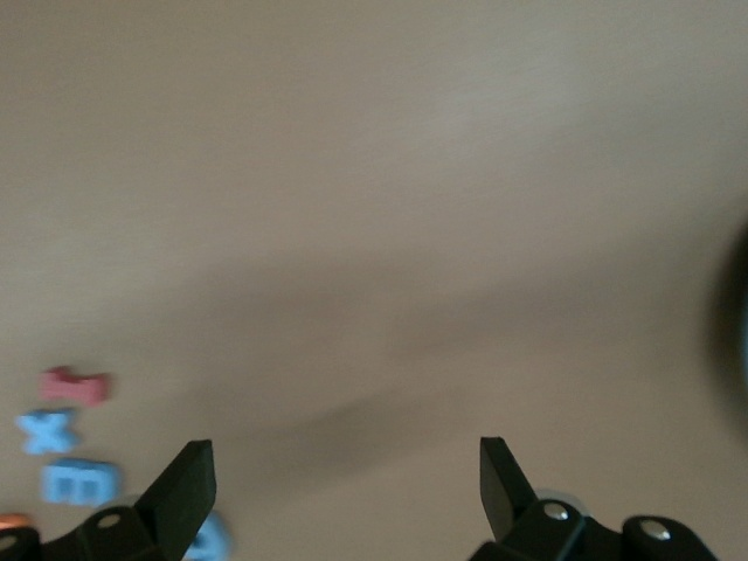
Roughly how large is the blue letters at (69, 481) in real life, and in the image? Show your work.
Actual size ~ 4.4 cm
Edges: (42, 478), (121, 487)
Size in pixels = sqrt((121 - 42)**2 + (487 - 478)**2) = 80 px
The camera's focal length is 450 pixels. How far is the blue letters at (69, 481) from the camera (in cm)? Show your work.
Depth = focal length * actual size / size in pixels = 450 * 4.4 / 80 = 24.8 cm
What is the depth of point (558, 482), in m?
0.27
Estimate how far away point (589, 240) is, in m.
0.24
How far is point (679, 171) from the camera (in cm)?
23.7
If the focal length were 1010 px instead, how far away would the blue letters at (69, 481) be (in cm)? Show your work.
Depth = focal length * actual size / size in pixels = 1010 * 4.4 / 80 = 55.5 cm
